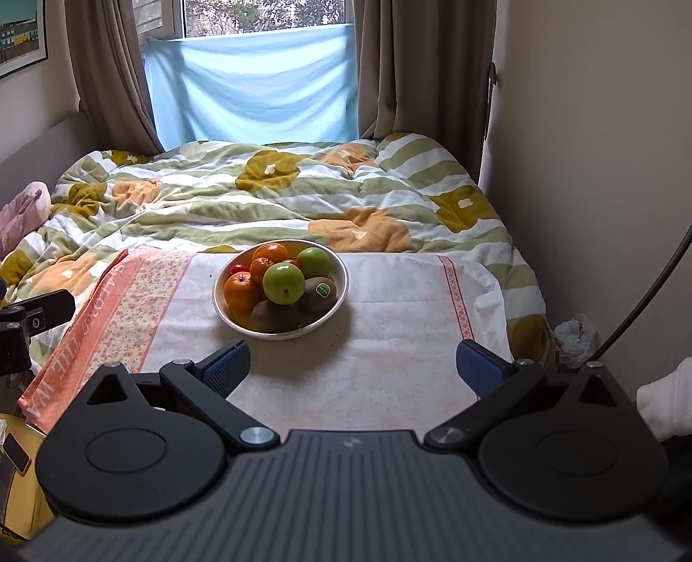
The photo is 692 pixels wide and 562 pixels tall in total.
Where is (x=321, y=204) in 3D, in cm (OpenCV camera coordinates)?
(-8.7, -18.8, 97.7)

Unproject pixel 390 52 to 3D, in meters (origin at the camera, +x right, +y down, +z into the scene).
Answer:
(0.162, -0.854, 1.085)

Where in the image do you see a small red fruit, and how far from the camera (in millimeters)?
(239, 269), 475 millimeters

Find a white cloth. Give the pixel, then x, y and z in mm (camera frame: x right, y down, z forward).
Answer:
(389,302), at (59, 54, 471)

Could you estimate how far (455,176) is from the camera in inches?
43.06

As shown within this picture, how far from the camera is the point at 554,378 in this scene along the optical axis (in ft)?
0.249

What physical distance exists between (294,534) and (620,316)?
88.2cm

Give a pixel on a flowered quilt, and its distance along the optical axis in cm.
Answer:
(268, 194), 103.3 cm

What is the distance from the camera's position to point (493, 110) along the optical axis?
4.080ft

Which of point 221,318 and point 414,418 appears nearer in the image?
point 414,418

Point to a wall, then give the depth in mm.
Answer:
(606,151), 607 mm

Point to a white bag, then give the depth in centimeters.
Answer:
[575, 337], 70.2 centimeters

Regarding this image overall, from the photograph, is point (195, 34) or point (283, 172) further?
point (195, 34)

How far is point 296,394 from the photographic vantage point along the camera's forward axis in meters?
0.359

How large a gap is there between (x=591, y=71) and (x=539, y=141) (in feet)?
1.196

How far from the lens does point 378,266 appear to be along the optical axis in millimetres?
532

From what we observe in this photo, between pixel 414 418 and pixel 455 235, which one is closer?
pixel 414 418

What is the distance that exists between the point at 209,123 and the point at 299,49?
0.629 metres

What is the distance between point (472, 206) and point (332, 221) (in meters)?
0.437

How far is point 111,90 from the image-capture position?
3.735 ft

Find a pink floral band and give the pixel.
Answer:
(130,302)

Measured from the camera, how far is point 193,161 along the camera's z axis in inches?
49.78

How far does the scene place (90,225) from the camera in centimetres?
92.0
